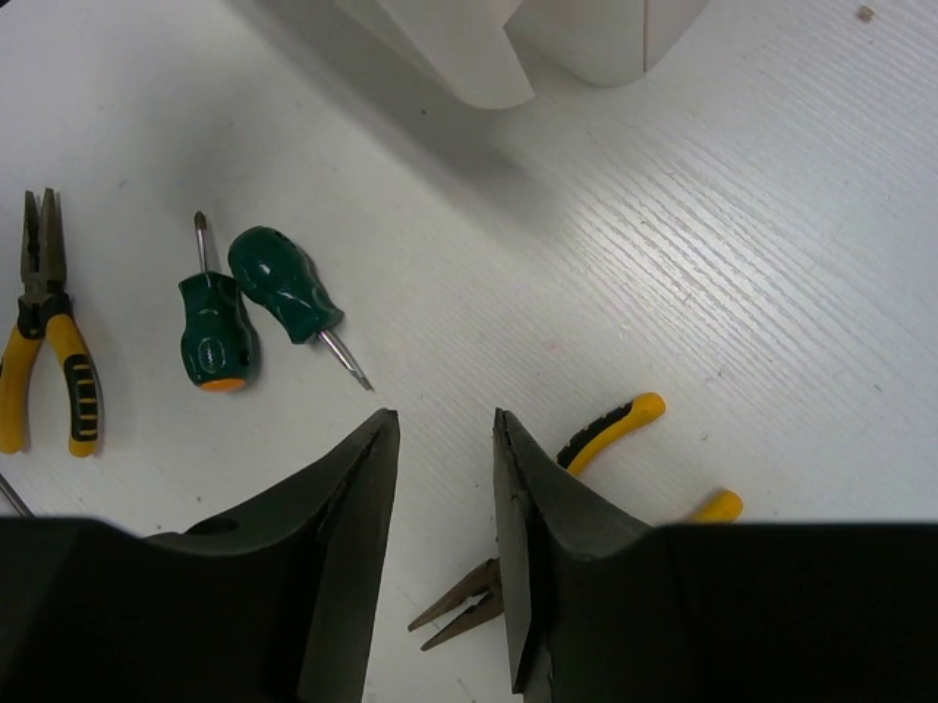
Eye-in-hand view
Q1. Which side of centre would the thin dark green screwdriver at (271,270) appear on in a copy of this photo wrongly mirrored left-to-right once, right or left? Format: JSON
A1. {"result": "right"}

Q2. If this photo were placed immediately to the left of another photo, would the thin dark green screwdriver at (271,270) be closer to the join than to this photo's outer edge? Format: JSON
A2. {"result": "no"}

